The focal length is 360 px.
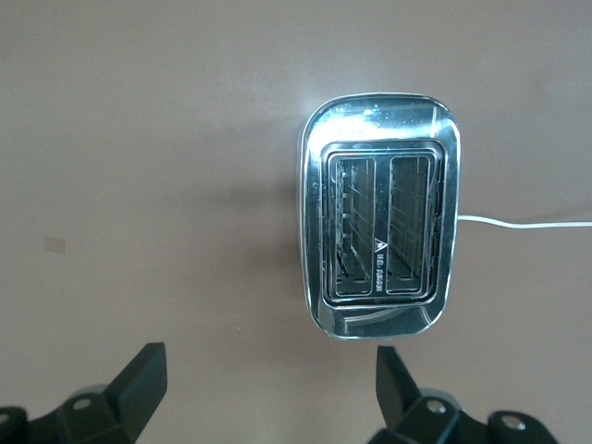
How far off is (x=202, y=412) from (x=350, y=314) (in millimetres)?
389

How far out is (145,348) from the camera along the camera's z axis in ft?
0.556

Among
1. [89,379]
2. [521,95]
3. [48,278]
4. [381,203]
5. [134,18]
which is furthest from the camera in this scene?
[89,379]

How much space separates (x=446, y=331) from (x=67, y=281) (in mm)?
606

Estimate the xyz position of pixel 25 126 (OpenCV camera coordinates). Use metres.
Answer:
(-0.378, -0.135, 0.491)

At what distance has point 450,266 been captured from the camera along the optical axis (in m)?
0.369

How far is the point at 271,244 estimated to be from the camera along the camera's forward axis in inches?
21.32

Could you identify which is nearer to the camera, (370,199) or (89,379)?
(370,199)

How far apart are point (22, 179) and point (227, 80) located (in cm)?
32.6

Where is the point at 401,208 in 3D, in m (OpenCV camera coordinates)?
(0.115, -0.017, 0.397)

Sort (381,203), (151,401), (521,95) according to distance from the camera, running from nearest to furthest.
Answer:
(151,401), (381,203), (521,95)

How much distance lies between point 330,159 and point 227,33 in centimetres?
26.6

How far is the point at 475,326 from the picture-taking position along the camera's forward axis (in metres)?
0.587

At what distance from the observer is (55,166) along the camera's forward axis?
0.504 m

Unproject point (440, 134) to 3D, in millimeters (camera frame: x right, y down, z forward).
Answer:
(133, -83, 334)

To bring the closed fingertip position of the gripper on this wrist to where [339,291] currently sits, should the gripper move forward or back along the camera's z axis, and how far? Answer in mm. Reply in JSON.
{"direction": "forward", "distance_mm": 212}

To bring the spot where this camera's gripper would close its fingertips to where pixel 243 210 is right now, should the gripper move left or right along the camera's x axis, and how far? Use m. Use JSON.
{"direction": "left", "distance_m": 0.070}

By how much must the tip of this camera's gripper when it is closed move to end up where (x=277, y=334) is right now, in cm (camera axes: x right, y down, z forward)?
(-2.4, 11.9, 41.3)

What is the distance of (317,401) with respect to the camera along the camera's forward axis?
60.9cm

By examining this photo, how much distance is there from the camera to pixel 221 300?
22.01 inches

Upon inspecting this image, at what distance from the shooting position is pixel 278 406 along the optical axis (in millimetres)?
608

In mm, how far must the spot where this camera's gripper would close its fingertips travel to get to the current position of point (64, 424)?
85

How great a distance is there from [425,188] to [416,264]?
85 mm

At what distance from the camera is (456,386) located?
61.2 cm

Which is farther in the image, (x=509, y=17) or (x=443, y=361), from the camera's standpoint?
(x=443, y=361)

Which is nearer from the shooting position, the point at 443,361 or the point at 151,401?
the point at 151,401

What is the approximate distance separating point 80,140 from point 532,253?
0.698m
